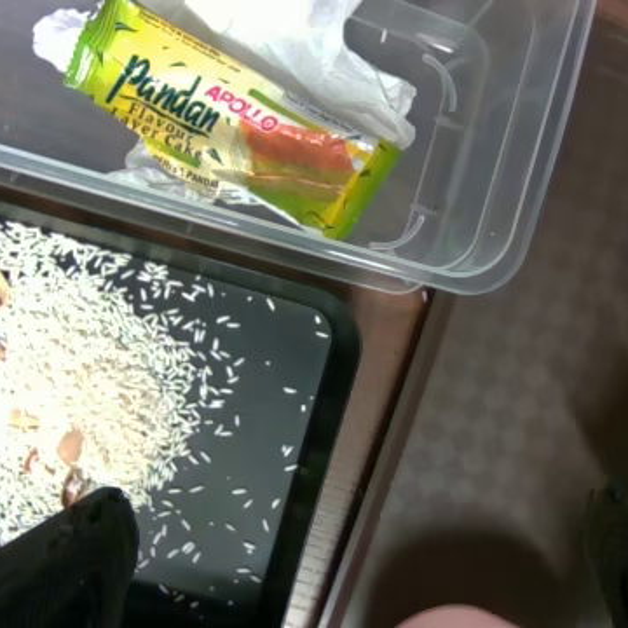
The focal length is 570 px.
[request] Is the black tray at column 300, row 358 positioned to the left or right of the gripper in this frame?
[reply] Left
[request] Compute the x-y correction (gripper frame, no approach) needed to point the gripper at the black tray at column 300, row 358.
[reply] 2.8 cm left, then 7.5 cm down
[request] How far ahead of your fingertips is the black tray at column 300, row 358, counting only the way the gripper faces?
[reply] About 17.9 cm
